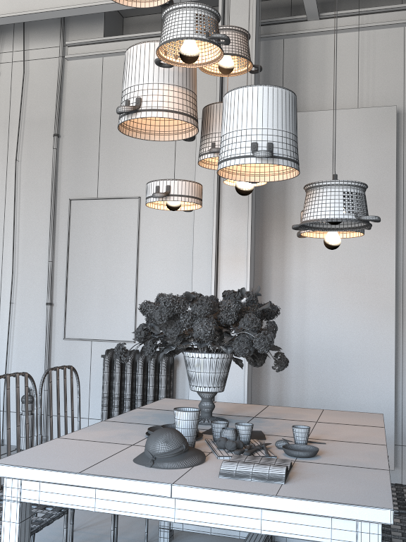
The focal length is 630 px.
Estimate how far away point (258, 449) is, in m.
2.278
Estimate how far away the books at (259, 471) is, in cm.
202.0
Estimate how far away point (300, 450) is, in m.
2.263
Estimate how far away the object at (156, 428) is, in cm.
254.6
